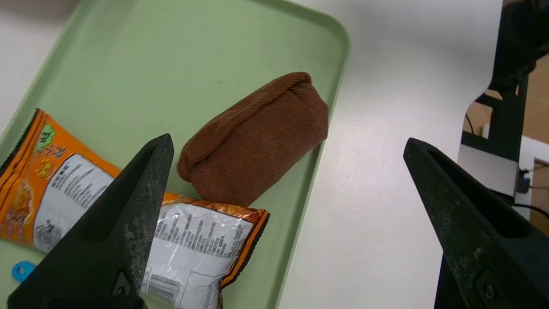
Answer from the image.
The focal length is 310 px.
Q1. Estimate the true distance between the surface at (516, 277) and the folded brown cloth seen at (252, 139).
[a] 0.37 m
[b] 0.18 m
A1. b

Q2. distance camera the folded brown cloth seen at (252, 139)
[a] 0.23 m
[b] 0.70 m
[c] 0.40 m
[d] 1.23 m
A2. a

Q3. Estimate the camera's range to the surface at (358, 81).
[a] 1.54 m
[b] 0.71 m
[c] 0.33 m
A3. c

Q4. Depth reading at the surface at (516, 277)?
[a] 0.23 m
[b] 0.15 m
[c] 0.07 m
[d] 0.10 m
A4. c

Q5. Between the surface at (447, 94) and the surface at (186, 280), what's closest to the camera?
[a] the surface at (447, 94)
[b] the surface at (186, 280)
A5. b

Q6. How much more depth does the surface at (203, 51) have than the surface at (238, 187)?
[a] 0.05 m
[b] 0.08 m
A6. b

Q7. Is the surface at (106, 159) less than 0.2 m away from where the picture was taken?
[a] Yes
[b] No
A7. b

